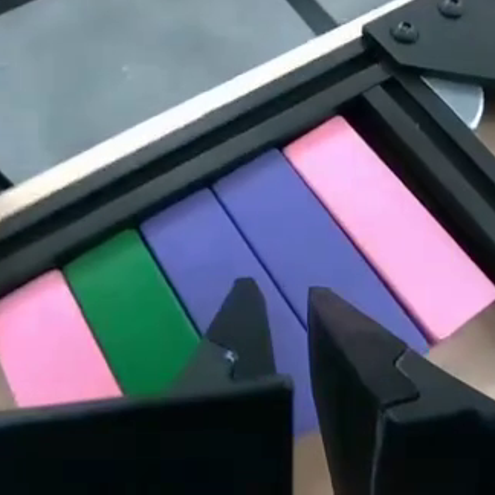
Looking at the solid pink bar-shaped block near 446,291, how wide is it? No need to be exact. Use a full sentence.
A gripper closing on the solid pink bar-shaped block near 446,291 needs an opening of about 1 in.
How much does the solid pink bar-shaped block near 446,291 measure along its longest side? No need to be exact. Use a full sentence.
The longest measurement of the solid pink bar-shaped block near 446,291 is around 3 in.
